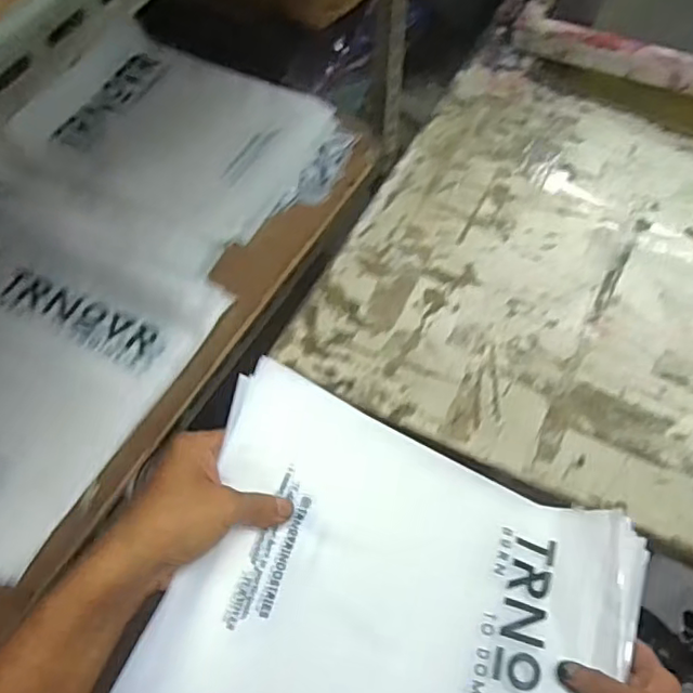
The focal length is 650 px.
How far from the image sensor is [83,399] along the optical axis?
69.9cm

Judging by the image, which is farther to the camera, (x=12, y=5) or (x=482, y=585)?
(x=482, y=585)

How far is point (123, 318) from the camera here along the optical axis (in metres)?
0.758

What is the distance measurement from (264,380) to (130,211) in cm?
45.0

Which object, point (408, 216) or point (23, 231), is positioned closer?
point (23, 231)

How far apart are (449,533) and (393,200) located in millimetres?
552

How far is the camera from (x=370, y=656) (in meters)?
0.436

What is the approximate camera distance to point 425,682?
0.439 metres

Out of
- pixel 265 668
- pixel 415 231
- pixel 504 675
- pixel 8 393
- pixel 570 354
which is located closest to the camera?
pixel 265 668

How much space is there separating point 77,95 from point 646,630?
1082 mm

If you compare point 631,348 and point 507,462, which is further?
point 631,348

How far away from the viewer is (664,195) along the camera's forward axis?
0.942 meters

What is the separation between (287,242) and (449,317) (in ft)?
0.721

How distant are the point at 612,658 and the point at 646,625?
53.6cm

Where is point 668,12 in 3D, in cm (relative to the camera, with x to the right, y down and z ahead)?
(52.6, -52.3, 114.6)

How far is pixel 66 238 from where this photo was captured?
774mm

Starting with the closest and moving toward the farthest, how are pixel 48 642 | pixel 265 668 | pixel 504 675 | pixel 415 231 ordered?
pixel 48 642
pixel 265 668
pixel 504 675
pixel 415 231

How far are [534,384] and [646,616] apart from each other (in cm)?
45.5

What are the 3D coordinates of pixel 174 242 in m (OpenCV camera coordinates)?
(-0.196, -0.111, 0.808)

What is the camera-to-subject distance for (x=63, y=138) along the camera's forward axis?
91.9cm

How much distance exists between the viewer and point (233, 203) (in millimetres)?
856

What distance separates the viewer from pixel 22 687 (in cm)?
33.3

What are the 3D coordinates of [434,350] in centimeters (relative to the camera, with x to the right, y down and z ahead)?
(10.9, 1.1, 79.6)
